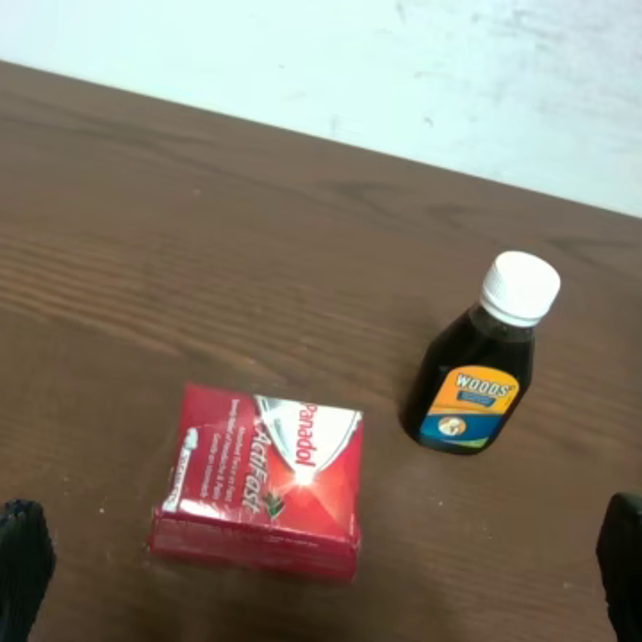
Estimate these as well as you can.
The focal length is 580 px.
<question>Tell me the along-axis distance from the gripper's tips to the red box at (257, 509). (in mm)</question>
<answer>104 mm</answer>
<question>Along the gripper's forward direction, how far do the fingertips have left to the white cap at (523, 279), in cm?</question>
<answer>16.3 cm</answer>
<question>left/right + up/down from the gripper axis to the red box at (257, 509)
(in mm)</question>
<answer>left 21 mm, down 96 mm</answer>
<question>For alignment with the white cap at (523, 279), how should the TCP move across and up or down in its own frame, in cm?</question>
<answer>right 9.2 cm, down 2.1 cm</answer>
